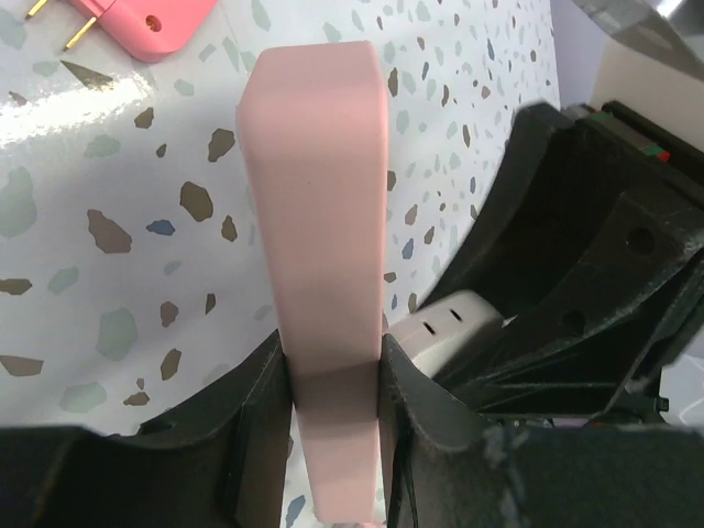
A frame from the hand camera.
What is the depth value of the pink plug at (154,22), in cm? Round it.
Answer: 16 centimetres
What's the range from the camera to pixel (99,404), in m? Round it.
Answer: 0.17 metres
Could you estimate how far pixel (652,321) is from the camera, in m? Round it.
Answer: 0.13 metres
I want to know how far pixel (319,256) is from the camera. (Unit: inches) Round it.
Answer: 4 inches
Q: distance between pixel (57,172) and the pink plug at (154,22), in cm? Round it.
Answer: 7 centimetres
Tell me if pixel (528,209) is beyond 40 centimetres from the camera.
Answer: no
